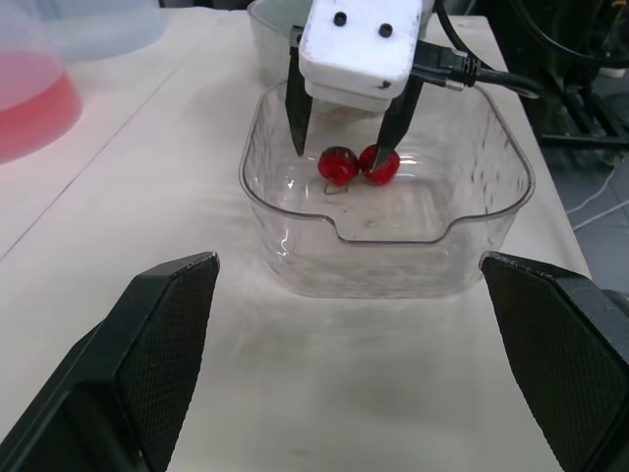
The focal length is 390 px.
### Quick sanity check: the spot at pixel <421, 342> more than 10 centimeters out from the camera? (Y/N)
Y.

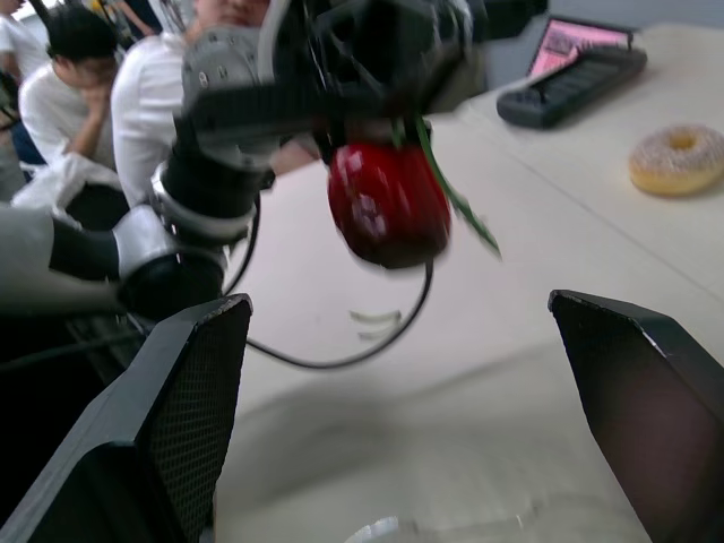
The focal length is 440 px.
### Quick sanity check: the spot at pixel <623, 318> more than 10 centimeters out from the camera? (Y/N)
N.

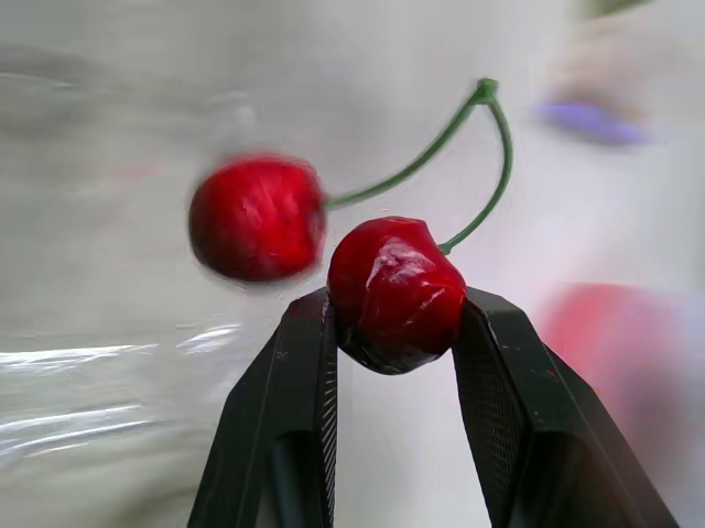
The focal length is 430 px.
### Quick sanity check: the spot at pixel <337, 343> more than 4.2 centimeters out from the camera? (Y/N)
Y.

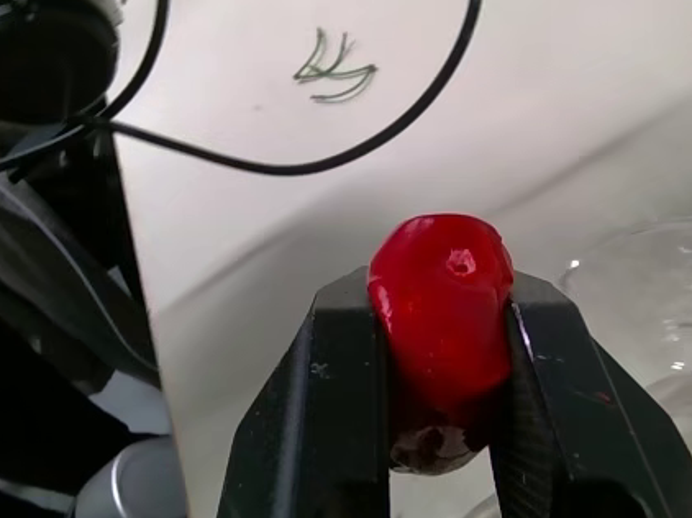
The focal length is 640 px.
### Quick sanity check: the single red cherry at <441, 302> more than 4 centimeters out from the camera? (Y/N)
Y.

